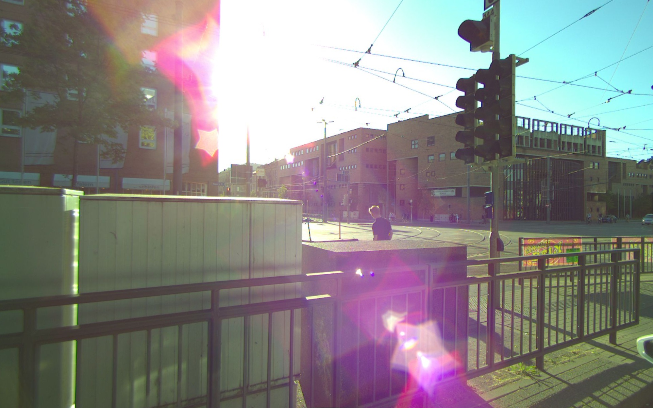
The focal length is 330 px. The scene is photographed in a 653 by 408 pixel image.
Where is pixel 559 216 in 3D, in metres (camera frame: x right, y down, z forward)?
(45.99, 1.90, 66.70)

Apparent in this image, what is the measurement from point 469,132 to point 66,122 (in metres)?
14.2

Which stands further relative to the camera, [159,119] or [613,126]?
[613,126]

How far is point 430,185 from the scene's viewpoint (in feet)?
227

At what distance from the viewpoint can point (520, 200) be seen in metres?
64.9

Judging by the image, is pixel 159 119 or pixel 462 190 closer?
pixel 159 119

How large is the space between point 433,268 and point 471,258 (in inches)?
105

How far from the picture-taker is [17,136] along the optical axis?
21630 mm

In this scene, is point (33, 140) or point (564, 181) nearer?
point (33, 140)

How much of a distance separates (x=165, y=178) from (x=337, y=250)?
18.7 meters

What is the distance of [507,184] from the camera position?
65362 mm

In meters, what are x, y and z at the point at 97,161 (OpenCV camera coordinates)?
(-13.69, -2.54, 19.80)

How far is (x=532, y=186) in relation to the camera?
6499 centimetres

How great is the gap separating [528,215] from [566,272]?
67.3 meters

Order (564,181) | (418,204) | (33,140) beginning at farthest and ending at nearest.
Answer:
(564,181) > (418,204) > (33,140)

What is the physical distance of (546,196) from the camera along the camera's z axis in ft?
190

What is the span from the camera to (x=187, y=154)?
72.5 ft

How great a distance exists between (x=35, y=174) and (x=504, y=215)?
68645 mm

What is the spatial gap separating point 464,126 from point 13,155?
2772 centimetres

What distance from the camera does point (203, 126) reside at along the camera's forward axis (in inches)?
1070

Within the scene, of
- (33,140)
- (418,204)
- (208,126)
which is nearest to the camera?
(33,140)

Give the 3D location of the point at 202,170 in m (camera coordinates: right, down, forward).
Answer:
(-10.21, -2.79, 27.12)

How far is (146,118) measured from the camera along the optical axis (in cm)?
1249
